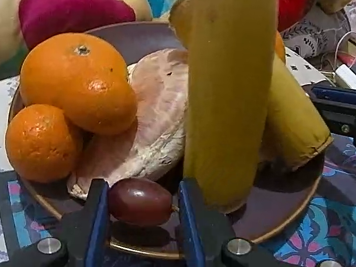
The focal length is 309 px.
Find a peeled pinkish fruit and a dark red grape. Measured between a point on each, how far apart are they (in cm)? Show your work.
Peeled pinkish fruit: at (153, 118), depth: about 14.4 cm
Dark red grape: at (139, 201), depth: about 11.2 cm
Gap across the image: about 3.1 cm
Depth gap = 14.4 - 11.2 = 3.2 cm
Distance = sqrt(gap across the image^2 + depth gap^2) = sqrt(3.1^2 + 3.2^2) = 4.5 cm
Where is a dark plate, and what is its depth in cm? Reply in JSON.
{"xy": [276, 213], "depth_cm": 13.7}
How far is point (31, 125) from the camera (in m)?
0.128
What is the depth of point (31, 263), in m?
0.068
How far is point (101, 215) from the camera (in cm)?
9.7
